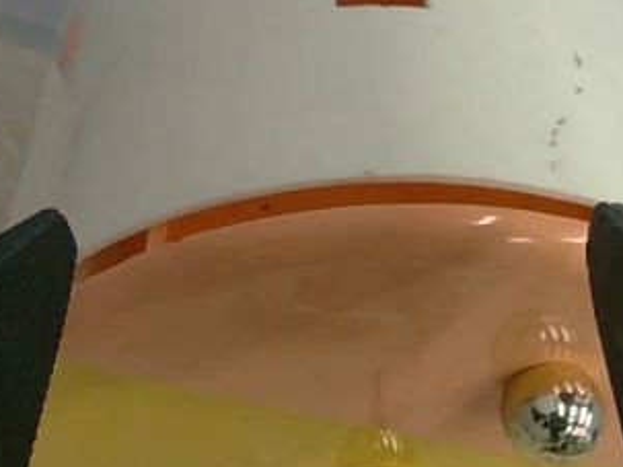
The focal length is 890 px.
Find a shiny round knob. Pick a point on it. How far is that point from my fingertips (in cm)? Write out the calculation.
Where the fingertips would meet: at (329, 227), depth ≈ 14.9 cm
Shiny round knob: at (554, 408), depth ≈ 19.2 cm
Ahead = object depth - fingertip depth = 19.2 - 14.9 = 4.3 cm
Right of the fingertips ≈ 4.9 cm
Down from the fingertips ≈ 4.5 cm
Straight-line distance = √(ahead² + right² + down²) = √(4.3² + 4.9² + 4.5²) = 7.9 cm
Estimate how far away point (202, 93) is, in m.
0.20
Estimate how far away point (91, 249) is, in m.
0.18
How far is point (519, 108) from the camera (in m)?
0.19
